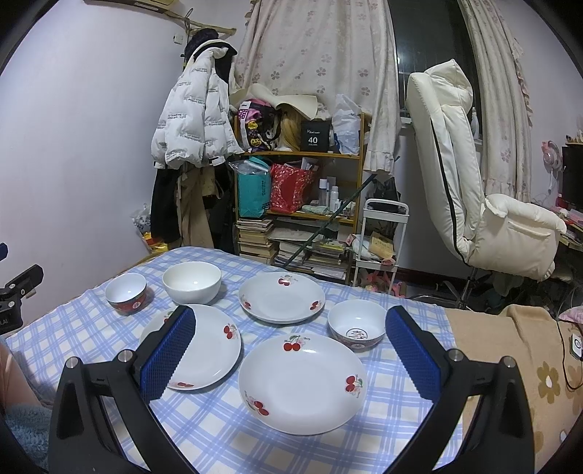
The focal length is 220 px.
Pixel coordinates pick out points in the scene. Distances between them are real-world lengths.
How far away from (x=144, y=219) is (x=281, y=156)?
2.903 ft

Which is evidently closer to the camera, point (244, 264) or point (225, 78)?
point (244, 264)

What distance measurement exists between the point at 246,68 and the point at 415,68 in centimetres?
107.4

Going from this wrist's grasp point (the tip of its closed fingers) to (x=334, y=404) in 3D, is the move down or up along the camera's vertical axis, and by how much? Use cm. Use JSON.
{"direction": "down", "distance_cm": 19.7}

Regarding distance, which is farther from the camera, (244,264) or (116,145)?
(116,145)

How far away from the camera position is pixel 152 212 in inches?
44.18

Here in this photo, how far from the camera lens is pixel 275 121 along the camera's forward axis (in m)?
1.080

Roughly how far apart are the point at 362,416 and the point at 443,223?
706 millimetres

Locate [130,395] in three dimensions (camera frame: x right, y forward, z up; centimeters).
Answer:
(-4.8, 4.2, -4.6)

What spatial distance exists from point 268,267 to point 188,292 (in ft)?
0.907

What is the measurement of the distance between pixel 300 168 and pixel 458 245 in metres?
0.807

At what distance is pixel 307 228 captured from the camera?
1.249 m

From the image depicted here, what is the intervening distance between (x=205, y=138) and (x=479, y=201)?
3.843 ft

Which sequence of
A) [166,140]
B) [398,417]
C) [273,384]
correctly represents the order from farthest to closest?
1. [166,140]
2. [273,384]
3. [398,417]

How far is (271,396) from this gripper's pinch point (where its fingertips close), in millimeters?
235

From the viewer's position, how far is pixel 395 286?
1234 mm

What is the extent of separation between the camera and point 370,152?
893 mm

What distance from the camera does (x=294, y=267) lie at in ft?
4.225

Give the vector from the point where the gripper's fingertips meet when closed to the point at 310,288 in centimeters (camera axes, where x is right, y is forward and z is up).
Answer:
(4.5, 39.6, -7.6)

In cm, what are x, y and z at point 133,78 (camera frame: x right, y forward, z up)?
(-99.7, 87.1, 103.0)

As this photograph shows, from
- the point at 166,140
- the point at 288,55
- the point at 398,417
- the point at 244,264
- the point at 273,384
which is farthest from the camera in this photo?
the point at 288,55

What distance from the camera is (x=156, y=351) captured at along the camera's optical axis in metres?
0.065

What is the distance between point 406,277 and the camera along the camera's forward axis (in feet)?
4.349

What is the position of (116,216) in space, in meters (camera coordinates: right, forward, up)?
(-1.054, 1.051, 0.148)

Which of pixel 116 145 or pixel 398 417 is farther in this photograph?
pixel 116 145

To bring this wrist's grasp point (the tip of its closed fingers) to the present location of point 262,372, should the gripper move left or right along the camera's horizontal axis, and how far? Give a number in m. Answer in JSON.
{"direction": "left", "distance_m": 0.046}

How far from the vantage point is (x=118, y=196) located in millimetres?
1040
